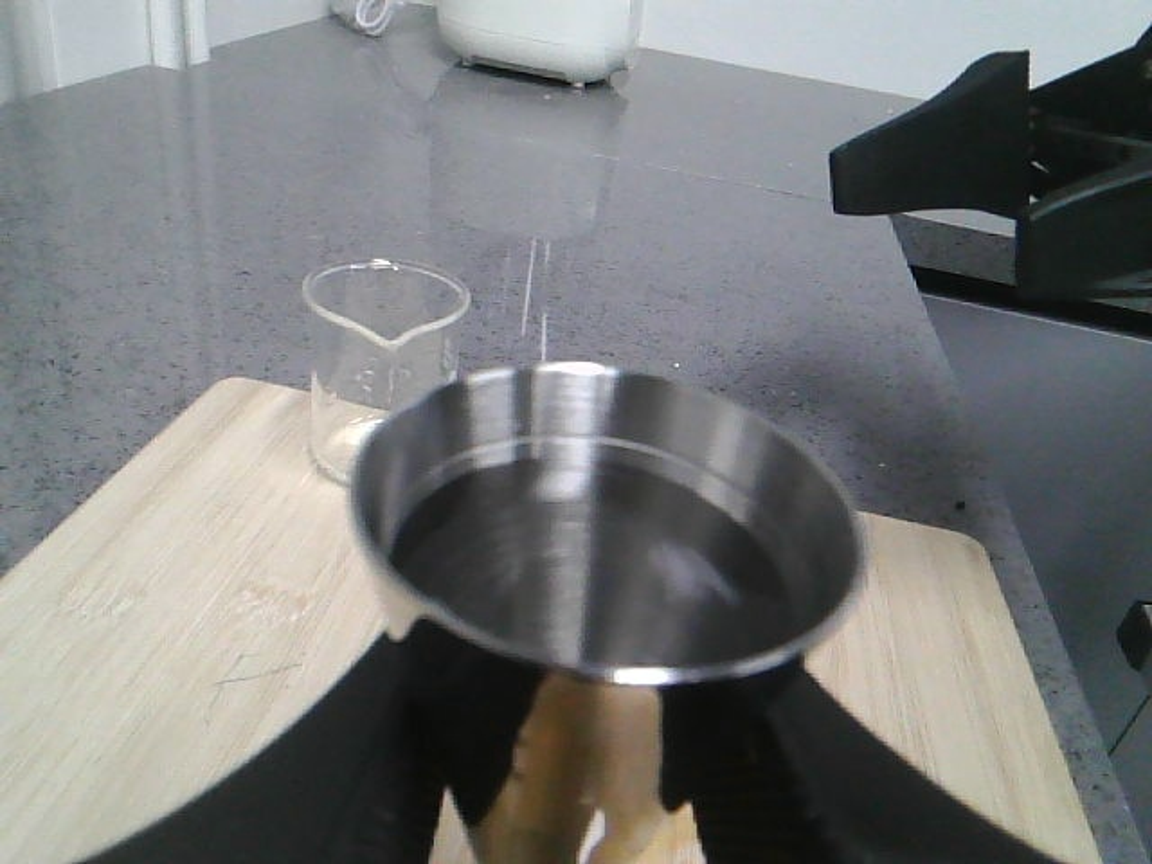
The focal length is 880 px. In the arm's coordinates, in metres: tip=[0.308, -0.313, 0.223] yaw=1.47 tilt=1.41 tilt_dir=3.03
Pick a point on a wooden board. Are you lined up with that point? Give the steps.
Wooden board: pixel (198, 603)
Going straight down, the gripper lands at: (573, 648)
Offset right in the picture ≈ -0.089 m
Offset up in the picture ≈ 0.093 m
Picture right, in the arm's axes = (cos(yaw), sin(yaw)) = (cos(1.47), sin(1.47)) = (0.101, 0.995)
Picture up, in the arm's axes = (-sin(yaw), cos(yaw)) = (-0.995, 0.101)
Move = offset right × picture right + offset up × picture up = -0.089 × (0.101, 0.995) + 0.093 × (-0.995, 0.101) = (-0.102, -0.079) m
New position = tip + move = (0.308, -0.313) + (-0.102, -0.079) = (0.206, -0.392) m
Length of the move = √((-0.102)² + (-0.079)²) = 0.129 m
Lined up (within 0.02 m)? 0.129 ≥ 0.02, so no
